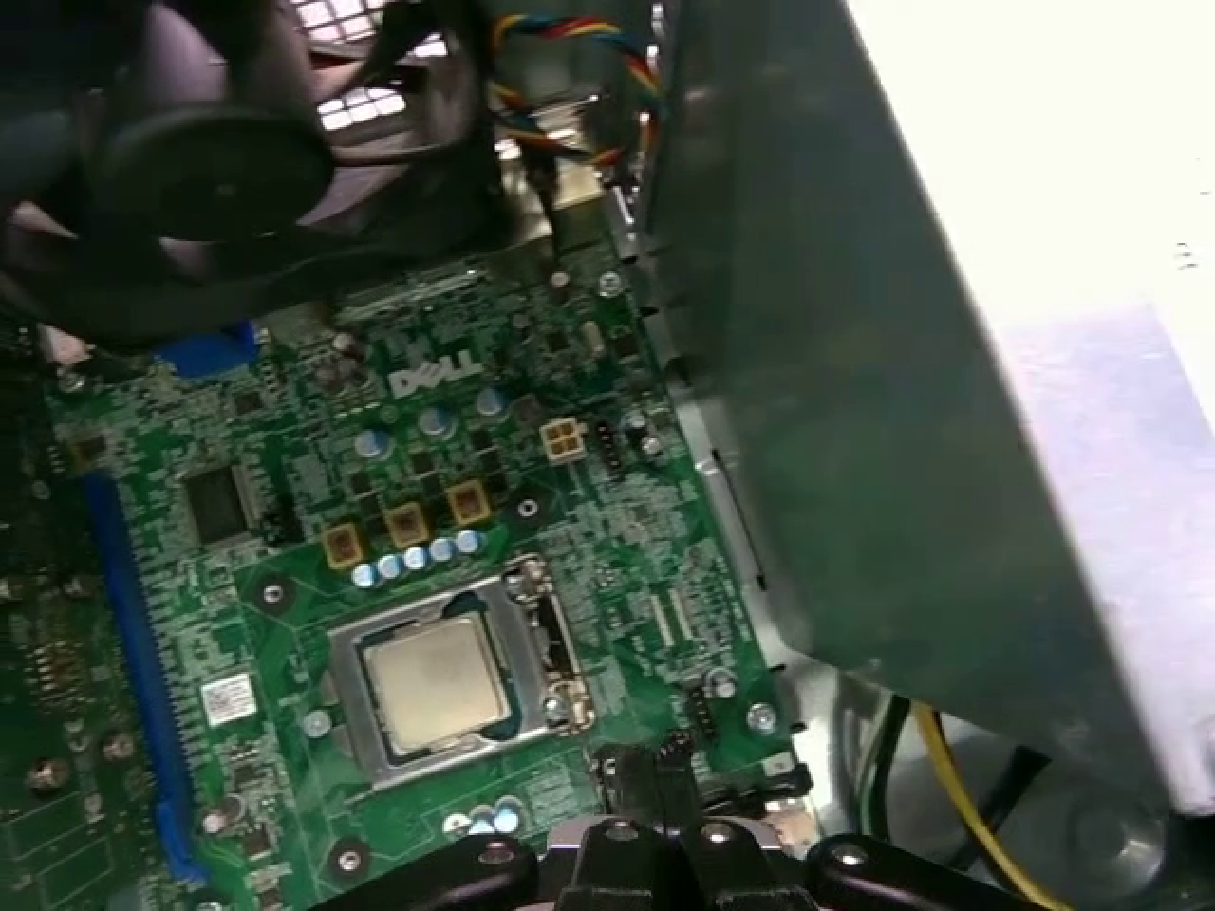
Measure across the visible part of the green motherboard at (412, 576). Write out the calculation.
True span ≈ 16.1 cm
Endpoints: (154, 649), (704, 495)
Span in the image = √((704 - 154)² + (649 - 495)²) = 571 px
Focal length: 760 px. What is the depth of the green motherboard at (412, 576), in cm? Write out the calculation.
Distance = focal length · true span / span in the image = 760 · 16.1 / 571 = 21.4 cm
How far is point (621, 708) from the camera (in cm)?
21.0
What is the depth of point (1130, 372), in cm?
7.8
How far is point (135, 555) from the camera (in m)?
0.212
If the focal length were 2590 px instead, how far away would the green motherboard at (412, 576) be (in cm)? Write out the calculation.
Distance = focal length · true span / span in the image = 2590 · 16.1 / 571 = 73.0 cm
